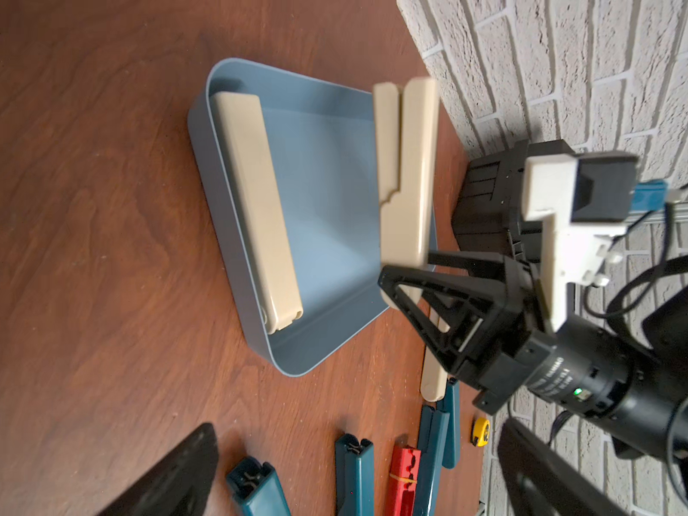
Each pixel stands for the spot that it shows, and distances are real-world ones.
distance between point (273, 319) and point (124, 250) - 3.5 inches
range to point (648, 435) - 6.3 inches
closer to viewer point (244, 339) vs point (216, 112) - point (216, 112)
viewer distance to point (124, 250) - 6.5 inches
